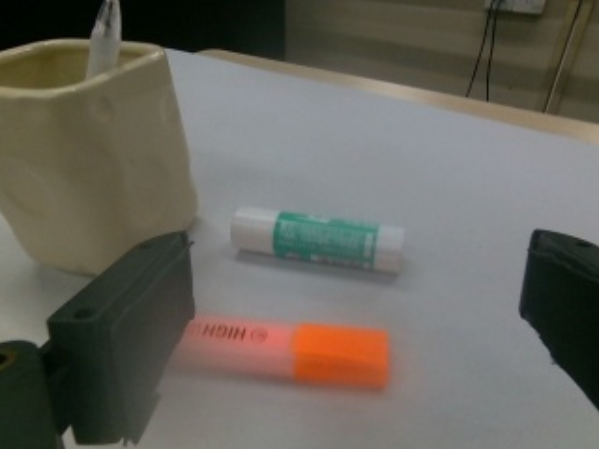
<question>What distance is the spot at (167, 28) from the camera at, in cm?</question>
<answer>102.9 cm</answer>
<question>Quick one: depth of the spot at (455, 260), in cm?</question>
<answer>23.0 cm</answer>
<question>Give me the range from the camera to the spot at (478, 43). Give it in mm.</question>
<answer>1301 mm</answer>
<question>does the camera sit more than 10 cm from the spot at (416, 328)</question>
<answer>Yes</answer>
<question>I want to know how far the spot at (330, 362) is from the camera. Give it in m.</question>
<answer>0.167 m</answer>
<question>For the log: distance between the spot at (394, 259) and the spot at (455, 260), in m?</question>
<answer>0.045 m</answer>
